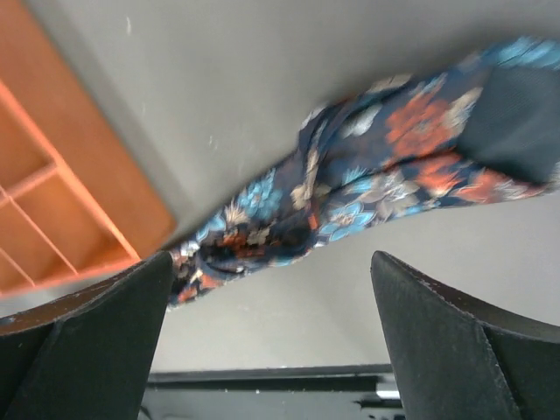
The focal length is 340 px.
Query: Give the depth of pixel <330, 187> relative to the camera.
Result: 215 mm
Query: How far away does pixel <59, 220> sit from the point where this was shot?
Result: 295 mm
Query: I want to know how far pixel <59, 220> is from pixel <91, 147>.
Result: 95 mm
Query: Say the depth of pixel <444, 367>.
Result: 85 mm
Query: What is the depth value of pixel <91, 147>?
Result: 241 mm
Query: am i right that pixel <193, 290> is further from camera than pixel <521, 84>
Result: Yep
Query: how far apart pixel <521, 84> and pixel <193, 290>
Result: 269 mm
